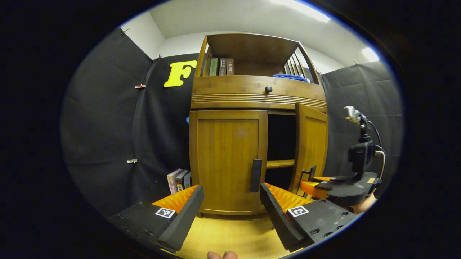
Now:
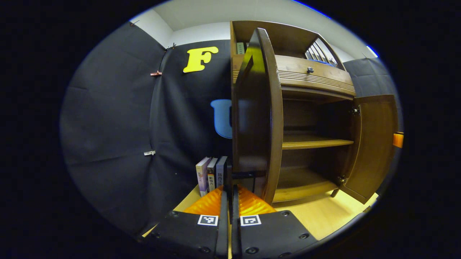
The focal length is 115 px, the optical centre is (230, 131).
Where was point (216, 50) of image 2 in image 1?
[196, 64]
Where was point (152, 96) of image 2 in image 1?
[135, 109]
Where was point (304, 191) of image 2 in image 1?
hidden
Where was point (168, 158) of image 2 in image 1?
[148, 167]
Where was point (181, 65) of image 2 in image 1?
[163, 79]
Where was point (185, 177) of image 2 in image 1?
[163, 185]
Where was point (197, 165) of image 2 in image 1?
[168, 175]
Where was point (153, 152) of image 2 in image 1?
[135, 160]
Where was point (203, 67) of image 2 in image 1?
[182, 82]
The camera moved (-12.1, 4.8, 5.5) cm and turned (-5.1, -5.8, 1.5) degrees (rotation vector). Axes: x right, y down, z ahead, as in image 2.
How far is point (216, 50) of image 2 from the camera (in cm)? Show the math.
In image 1: (196, 64)
Lens distortion: too large to triangulate
Depth by eye: about 77.4 cm
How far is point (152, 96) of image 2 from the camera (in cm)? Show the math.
In image 1: (135, 109)
Lens distortion: too large to triangulate
Depth by eye: about 73.7 cm
